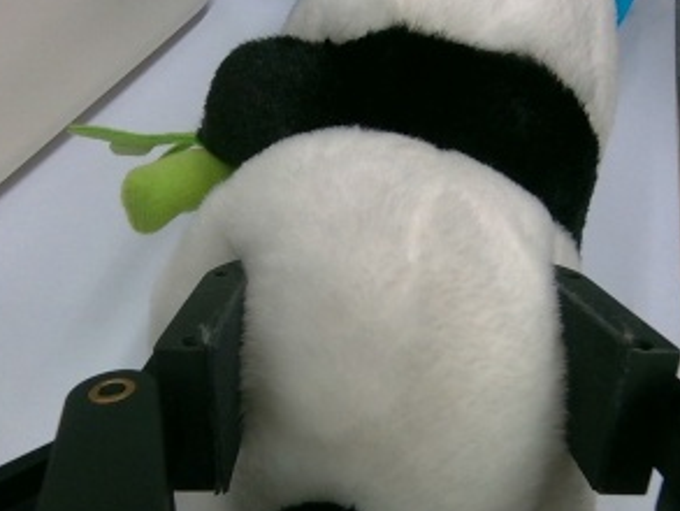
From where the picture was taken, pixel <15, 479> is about 6.1 cm away.
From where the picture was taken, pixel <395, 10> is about 9.3 cm away.
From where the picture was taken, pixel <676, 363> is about 6.7 cm away.
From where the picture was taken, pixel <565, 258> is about 9.9 cm away.
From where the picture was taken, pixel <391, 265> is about 8.1 cm away.
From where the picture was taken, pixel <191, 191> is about 12.5 cm away.
